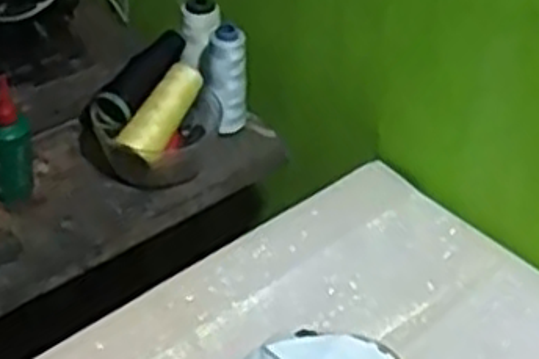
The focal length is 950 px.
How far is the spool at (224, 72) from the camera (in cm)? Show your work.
Opposite edges: (225, 22), (227, 134)
Real span ≈ 11.2 cm
Apparent span = √((227 - 225)² + (134 - 22)²) = 112 px
Distance = focal length · real span / apparent span = 950 · 11.2 / 112 = 95.0 cm
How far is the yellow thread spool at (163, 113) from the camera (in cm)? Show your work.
Opposite edges: (191, 66), (134, 153)
Real span ≈ 10.0 cm
Apparent span = √((191 - 134)² + (153 - 66)²) = 104 px
Distance = focal length · real span / apparent span = 950 · 10.0 / 104 = 91.3 cm
